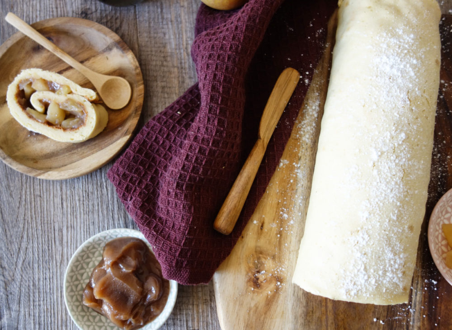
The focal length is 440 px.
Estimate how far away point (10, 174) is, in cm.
45.2
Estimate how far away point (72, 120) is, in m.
0.423
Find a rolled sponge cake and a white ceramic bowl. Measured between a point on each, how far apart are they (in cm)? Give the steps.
Rolled sponge cake: at (64, 99), depth ~ 42.2 cm
White ceramic bowl: at (84, 274), depth ~ 42.5 cm
Offset in the image plane ~ 16.9 cm
Depth offset = 42.5 - 42.2 = 0.3 cm
Distance = sqrt(offset in the image plane**2 + depth offset**2) = sqrt(16.9**2 + 0.3**2) = 16.9 cm
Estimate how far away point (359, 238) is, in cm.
35.7
